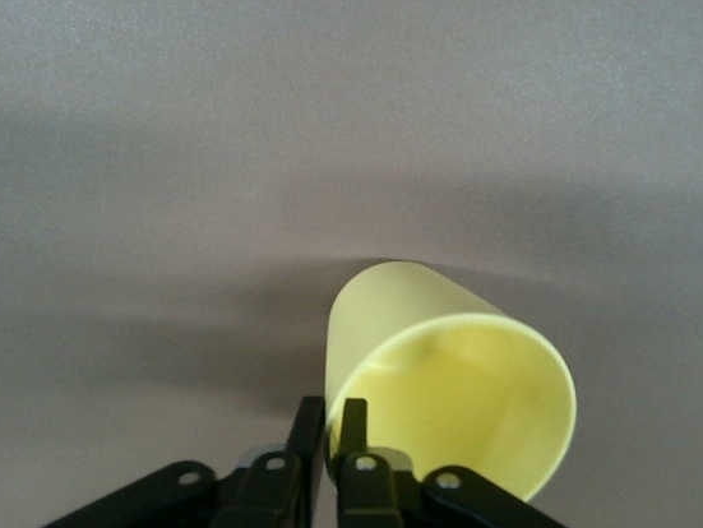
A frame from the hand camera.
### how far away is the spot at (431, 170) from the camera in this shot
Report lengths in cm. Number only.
20.3

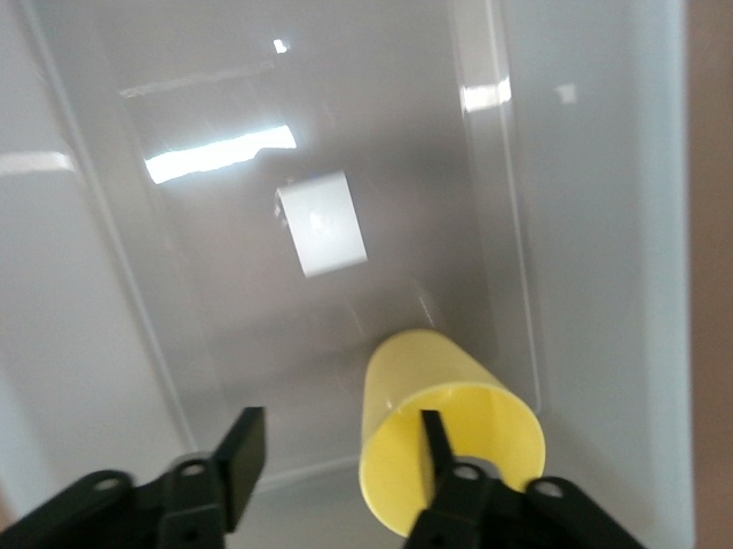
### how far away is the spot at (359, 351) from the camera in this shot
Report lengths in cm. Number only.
25.4

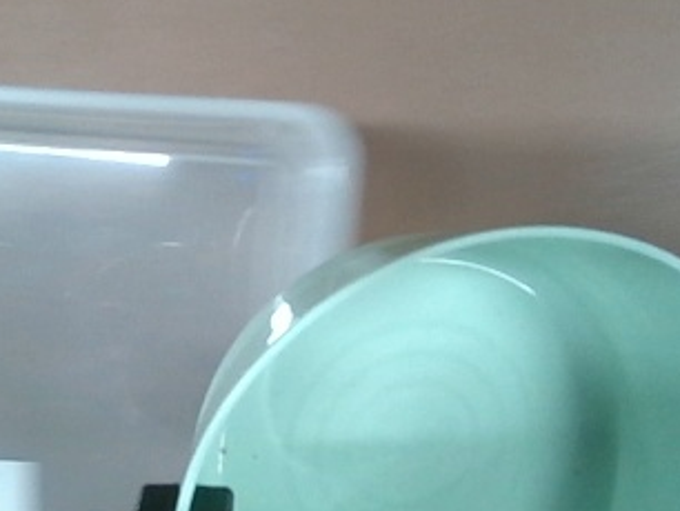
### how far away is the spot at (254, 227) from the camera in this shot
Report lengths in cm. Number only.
32.3

